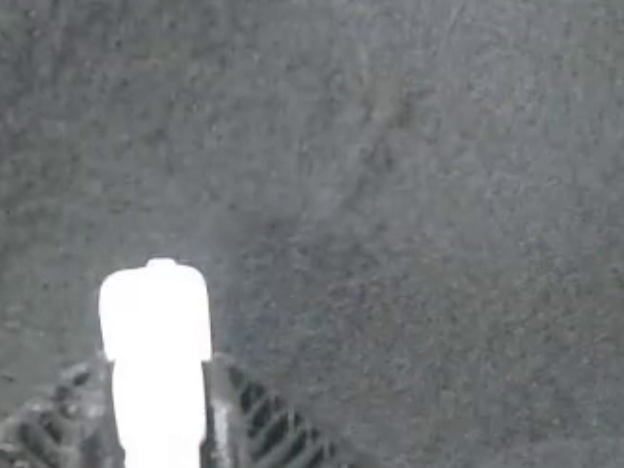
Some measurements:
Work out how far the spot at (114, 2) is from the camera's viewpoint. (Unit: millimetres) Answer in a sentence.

From where the picture was taken, the spot at (114, 2) is about 141 millimetres away.

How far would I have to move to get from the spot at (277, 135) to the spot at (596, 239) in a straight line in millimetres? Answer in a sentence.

The real-world distance between the spot at (277, 135) and the spot at (596, 239) is approximately 62 millimetres.

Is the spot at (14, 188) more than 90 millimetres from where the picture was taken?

yep

